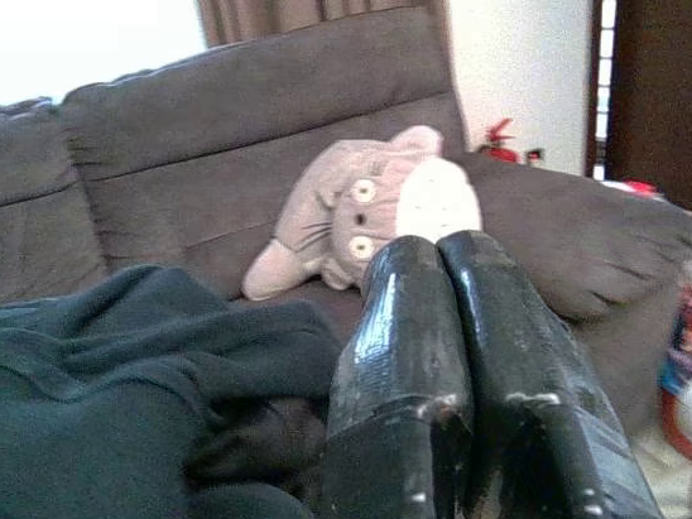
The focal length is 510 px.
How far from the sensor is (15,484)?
0.09 m

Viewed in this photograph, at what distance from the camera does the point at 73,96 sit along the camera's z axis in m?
1.01

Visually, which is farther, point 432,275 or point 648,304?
point 648,304

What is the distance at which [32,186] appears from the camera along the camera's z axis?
0.95m

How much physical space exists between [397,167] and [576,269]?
0.35m

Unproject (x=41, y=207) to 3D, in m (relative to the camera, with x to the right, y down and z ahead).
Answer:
(-0.566, -0.096, 0.957)

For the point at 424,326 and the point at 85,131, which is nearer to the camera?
the point at 424,326

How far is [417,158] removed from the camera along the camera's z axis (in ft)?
2.98

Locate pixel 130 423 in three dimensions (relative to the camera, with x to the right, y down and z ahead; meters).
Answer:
(-0.041, 0.031, 0.097)

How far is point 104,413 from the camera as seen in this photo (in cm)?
9.8

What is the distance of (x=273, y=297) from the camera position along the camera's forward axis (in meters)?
1.01

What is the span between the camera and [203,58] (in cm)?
106.6

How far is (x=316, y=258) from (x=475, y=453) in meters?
0.92

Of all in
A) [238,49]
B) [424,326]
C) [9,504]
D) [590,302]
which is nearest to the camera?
[424,326]

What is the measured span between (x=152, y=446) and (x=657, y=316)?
3.237 feet

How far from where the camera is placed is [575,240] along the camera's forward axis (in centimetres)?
87.0

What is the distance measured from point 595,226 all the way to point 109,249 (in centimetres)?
90.7
